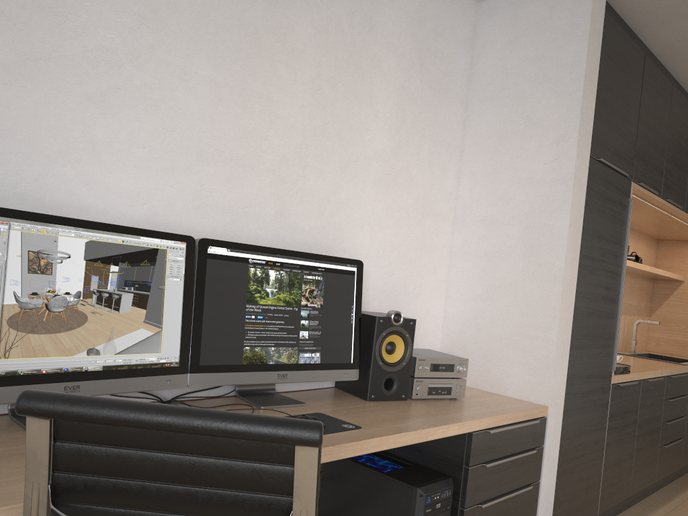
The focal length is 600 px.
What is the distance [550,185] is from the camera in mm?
2713

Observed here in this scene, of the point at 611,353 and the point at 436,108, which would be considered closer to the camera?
the point at 436,108

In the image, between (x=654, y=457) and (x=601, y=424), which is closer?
(x=601, y=424)

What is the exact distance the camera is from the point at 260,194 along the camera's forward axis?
7.03 ft

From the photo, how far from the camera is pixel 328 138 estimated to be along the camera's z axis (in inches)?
93.3

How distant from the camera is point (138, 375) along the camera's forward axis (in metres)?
1.68

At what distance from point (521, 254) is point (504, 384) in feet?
2.01

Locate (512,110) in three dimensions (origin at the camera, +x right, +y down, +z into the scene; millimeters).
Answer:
(815, -714, 2885)

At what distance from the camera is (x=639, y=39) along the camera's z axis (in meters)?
3.28

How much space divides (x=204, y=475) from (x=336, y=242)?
1552 mm

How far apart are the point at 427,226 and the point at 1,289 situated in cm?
193

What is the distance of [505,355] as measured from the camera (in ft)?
9.13

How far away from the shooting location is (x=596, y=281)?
2917 mm

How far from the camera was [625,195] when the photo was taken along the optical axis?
3.14m

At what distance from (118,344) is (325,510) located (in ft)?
3.74

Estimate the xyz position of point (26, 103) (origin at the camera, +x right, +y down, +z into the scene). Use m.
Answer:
(-0.83, -0.41, 1.57)

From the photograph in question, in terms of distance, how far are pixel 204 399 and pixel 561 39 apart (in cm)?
222

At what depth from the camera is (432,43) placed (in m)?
2.82

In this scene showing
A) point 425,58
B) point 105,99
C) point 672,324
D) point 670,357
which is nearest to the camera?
point 105,99

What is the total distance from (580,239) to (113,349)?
207cm

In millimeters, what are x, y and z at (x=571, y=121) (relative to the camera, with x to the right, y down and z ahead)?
(1022, -611, 2677)

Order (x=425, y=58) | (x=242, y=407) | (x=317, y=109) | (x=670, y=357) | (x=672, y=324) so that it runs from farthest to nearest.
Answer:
(x=672, y=324) → (x=670, y=357) → (x=425, y=58) → (x=317, y=109) → (x=242, y=407)

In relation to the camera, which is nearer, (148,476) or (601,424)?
(148,476)
